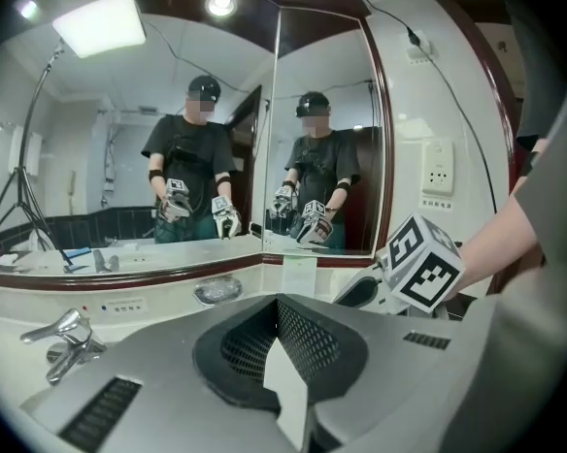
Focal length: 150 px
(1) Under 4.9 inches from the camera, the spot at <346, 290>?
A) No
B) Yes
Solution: A
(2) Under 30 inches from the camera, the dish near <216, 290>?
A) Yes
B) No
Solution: A
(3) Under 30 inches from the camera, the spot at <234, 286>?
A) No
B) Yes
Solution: B
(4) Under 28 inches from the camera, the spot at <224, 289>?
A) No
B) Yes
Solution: B
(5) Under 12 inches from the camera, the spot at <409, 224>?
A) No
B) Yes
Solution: B
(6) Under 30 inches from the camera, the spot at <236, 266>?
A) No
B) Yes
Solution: B
